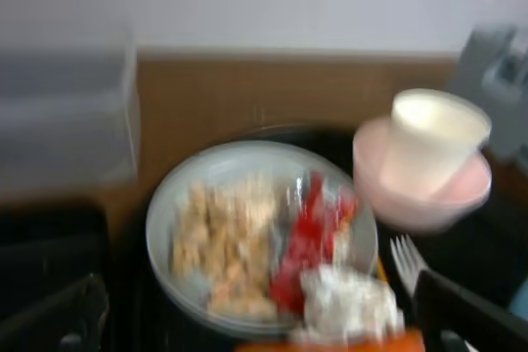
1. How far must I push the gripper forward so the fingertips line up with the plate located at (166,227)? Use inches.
5.6 in
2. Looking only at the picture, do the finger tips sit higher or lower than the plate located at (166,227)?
lower
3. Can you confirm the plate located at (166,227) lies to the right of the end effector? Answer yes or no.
no
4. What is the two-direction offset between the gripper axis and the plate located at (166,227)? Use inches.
left by 3.1 in; down by 3.1 in
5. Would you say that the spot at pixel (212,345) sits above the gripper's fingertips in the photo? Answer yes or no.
no
